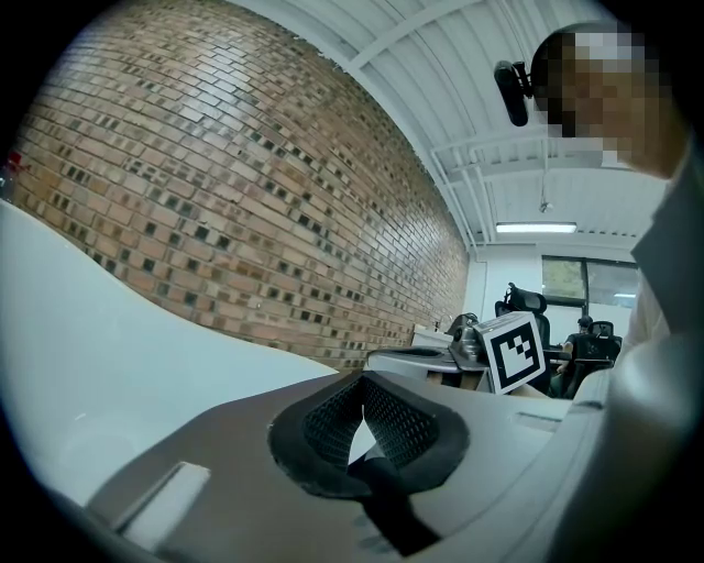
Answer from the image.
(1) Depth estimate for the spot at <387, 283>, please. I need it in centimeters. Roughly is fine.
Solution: 117 cm.
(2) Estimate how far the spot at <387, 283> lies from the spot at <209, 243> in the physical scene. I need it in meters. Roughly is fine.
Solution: 1.04 m.
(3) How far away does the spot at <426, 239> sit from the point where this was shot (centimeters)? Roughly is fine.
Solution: 154 cm.
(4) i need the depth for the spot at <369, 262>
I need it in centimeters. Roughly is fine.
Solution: 103 cm.
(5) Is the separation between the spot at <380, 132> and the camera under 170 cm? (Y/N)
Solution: Y.
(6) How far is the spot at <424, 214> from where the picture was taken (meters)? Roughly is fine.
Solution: 1.49 m.
